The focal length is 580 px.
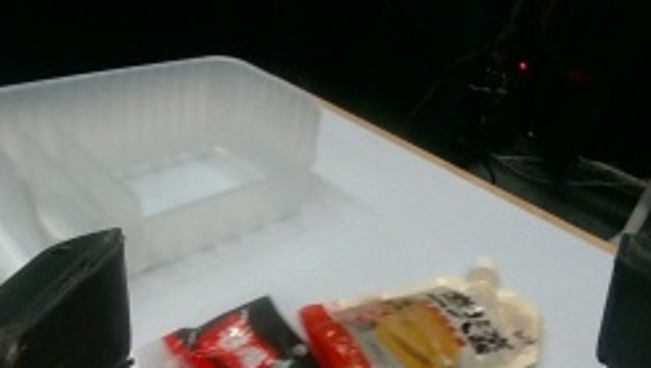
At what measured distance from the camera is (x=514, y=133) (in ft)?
7.19

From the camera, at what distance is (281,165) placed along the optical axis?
1.638ft

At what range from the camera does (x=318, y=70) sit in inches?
71.46

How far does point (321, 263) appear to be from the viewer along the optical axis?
17.11 inches

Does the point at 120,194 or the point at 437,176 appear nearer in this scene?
the point at 120,194

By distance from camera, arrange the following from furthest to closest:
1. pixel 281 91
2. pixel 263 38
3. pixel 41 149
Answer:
pixel 263 38 > pixel 281 91 > pixel 41 149

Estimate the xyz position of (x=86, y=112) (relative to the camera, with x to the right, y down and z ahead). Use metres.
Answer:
(-0.190, -0.056, 0.456)

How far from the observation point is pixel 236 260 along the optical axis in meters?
0.42

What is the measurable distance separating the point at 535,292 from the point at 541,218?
13.1 centimetres

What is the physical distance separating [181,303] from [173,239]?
0.05 meters

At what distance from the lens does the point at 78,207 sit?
37.9cm

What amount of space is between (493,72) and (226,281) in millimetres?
1764

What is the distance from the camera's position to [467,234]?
503 mm

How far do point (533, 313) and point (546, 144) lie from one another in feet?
5.99

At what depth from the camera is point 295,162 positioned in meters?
0.49

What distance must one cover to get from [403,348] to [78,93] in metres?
0.31

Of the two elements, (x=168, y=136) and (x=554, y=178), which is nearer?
(x=168, y=136)

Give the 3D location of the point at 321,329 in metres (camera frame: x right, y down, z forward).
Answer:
(-0.003, 0.090, 0.351)

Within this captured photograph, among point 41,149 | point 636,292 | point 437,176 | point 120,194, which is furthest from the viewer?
point 437,176

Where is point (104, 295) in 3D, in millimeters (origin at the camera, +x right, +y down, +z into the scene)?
(-29, 15, 75)

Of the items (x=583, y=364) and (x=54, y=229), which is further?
(x=54, y=229)

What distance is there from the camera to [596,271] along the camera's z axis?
1.579 ft

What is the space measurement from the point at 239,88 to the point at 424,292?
0.25m
